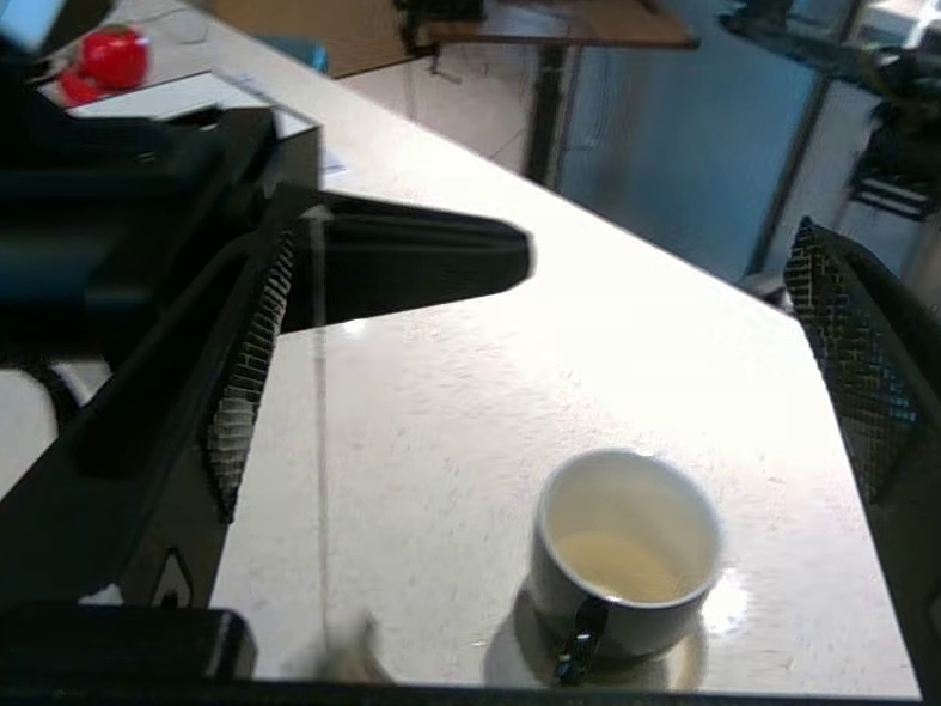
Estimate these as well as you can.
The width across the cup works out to 4 inches.
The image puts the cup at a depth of 15 inches.
